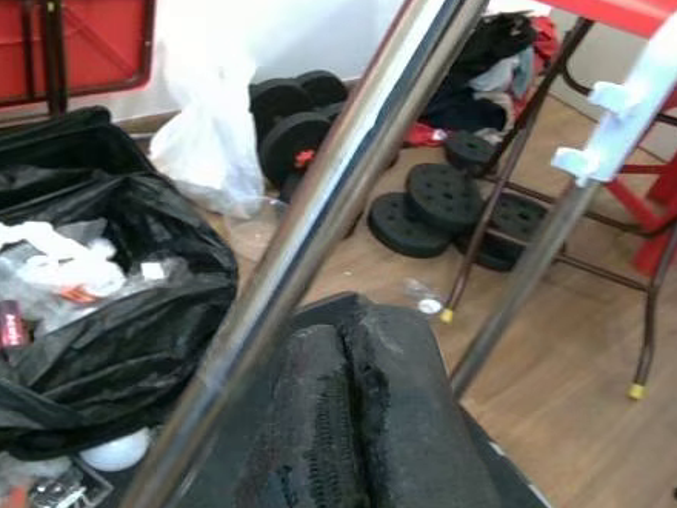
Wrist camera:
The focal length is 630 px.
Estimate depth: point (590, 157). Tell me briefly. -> Looks like 40.1 centimeters.
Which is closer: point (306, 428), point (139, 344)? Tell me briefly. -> It's point (306, 428).
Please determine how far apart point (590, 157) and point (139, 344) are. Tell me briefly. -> About 66.8 centimeters, straight-line.
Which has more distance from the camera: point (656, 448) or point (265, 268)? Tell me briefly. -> Point (656, 448) is the farther one.
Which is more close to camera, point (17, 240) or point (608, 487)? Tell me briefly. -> Point (17, 240) is nearer the lens.
